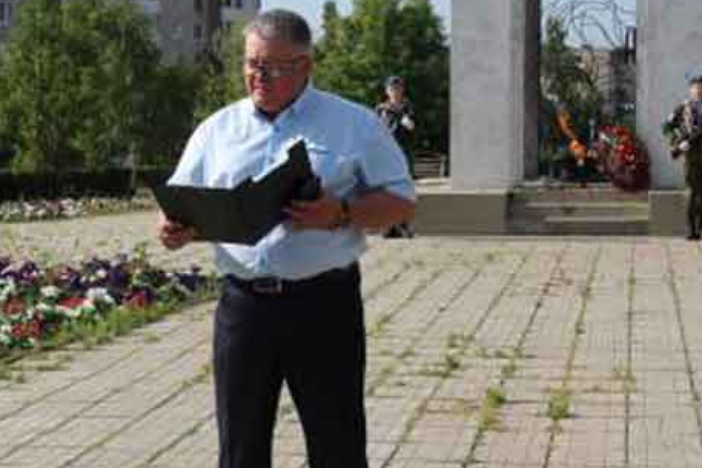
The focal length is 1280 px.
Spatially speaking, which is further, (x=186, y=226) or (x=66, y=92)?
(x=66, y=92)

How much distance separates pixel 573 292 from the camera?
419 inches

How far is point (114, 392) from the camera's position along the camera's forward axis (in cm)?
716

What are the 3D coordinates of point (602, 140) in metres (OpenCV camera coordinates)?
(3.30, -1.23, 16.83)

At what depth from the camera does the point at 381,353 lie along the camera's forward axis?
8.10 m

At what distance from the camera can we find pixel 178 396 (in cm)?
701

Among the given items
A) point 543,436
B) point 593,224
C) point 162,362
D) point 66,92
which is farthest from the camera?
point 66,92

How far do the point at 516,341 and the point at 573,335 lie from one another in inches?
17.5

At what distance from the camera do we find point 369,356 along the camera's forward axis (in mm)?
7978

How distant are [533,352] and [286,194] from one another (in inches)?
189

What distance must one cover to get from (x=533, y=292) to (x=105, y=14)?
109 ft

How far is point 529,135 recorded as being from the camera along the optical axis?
19.5m

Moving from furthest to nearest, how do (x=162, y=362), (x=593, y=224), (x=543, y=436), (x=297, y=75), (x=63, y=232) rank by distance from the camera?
1. (x=63, y=232)
2. (x=593, y=224)
3. (x=162, y=362)
4. (x=543, y=436)
5. (x=297, y=75)

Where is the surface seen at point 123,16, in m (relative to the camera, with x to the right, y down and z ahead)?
(-7.62, -7.31, 42.98)

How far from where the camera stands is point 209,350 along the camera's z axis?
835 cm

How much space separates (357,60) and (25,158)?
74.5 ft

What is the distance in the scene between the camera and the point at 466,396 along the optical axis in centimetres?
686

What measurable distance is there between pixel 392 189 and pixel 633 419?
9.81ft

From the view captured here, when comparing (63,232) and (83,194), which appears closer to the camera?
(63,232)

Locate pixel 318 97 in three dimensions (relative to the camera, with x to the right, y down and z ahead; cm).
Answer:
(-10, -41, 385)

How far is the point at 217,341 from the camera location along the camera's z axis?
155 inches

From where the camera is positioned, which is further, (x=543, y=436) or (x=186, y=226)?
(x=543, y=436)

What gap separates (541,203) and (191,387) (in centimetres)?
987
